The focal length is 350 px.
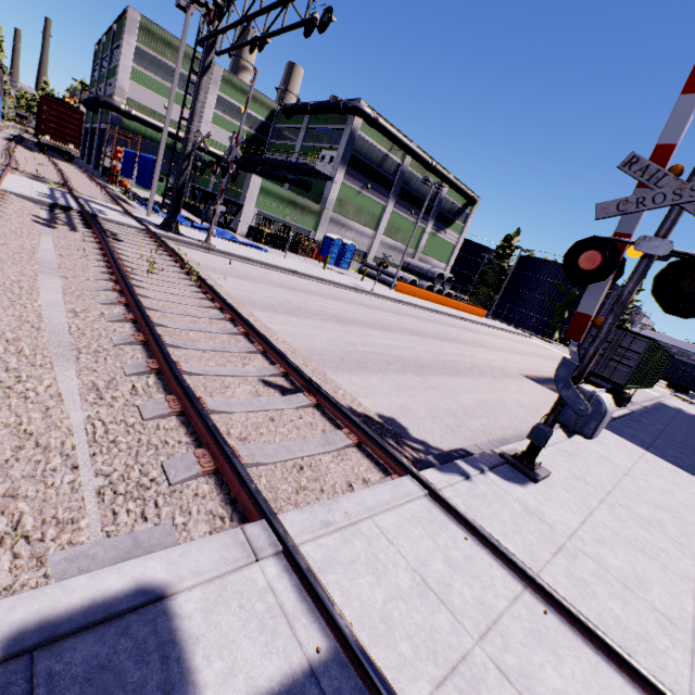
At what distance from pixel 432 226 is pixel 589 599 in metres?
47.1

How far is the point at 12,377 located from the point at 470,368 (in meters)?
12.9

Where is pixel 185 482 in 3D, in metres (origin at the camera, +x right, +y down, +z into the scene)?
(-1.52, 1.27, 3.26)

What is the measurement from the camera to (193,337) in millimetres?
6461

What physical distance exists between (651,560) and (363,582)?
14.7 ft

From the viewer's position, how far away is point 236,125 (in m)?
41.1

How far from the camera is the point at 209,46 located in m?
14.4

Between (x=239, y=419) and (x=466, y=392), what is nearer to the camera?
(x=239, y=419)

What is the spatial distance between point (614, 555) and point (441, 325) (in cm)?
1974

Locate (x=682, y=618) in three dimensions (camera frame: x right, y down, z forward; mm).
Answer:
(3645, 2948, 3781)

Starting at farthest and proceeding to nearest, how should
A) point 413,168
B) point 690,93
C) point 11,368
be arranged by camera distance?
point 413,168, point 690,93, point 11,368

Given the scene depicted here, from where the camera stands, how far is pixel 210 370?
213 inches

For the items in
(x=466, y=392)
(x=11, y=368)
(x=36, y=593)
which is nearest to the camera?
(x=36, y=593)

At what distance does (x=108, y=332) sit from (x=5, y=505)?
3524 millimetres

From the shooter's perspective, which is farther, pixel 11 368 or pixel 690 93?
pixel 690 93

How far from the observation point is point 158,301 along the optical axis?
7.55 m

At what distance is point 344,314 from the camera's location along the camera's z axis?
14.5 meters

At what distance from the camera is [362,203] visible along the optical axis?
37469 mm

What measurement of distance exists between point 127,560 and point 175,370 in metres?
2.63

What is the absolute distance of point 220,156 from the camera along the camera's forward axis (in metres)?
40.3

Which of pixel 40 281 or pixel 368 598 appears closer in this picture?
pixel 368 598

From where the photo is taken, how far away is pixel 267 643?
7.00ft

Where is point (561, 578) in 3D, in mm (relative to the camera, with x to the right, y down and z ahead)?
(2269, 2441, 3676)
